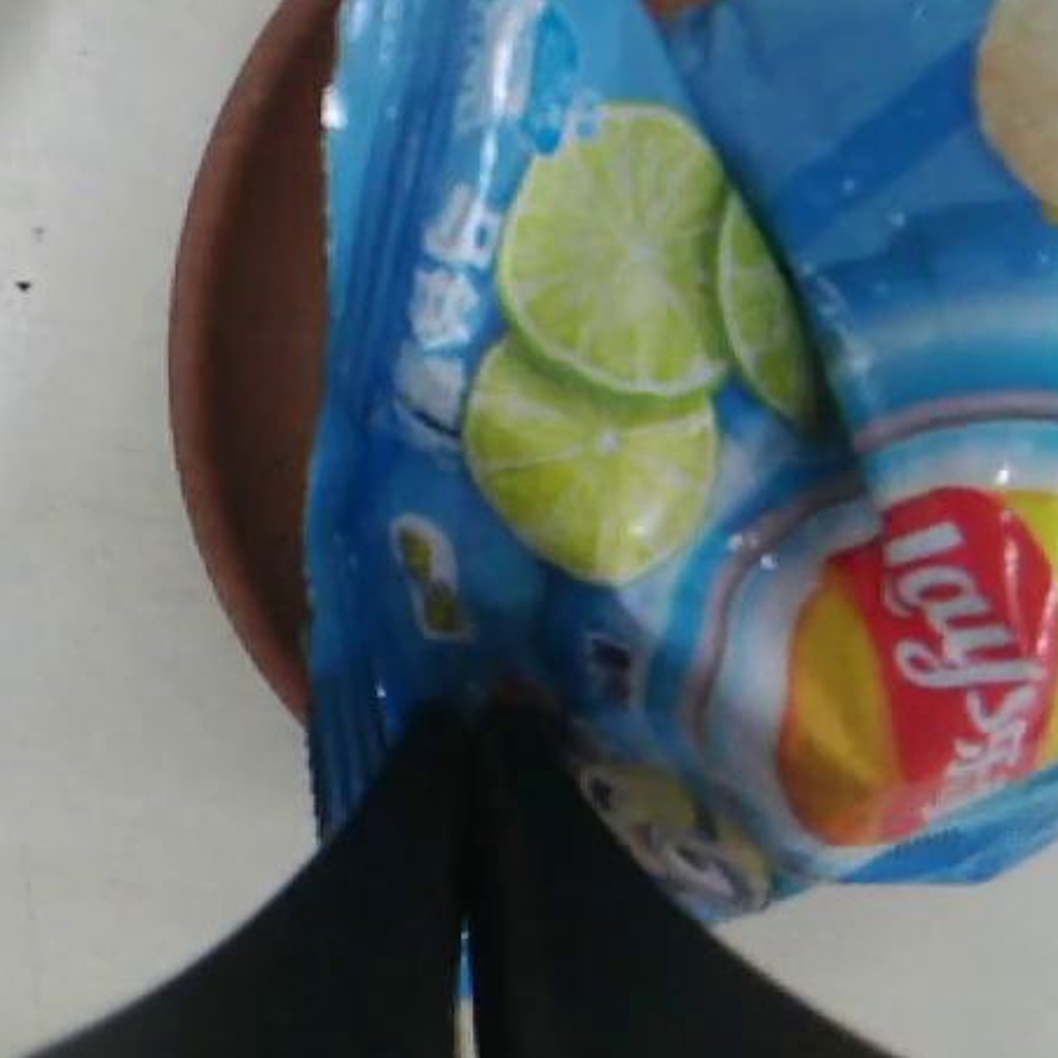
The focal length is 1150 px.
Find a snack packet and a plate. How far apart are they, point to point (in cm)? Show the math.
Snack packet: at (630, 335), depth: about 9.9 cm
Plate: at (244, 406), depth: about 14.6 cm
Gap across the image: about 4.1 cm
Depth gap = 14.6 - 9.9 = 4.7 cm
Straight-line distance = sqrt(gap across the image^2 + depth gap^2) = sqrt(4.1^2 + 4.7^2) = 6.2 cm
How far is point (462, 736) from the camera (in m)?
0.108
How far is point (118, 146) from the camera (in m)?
0.145
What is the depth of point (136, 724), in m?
0.166
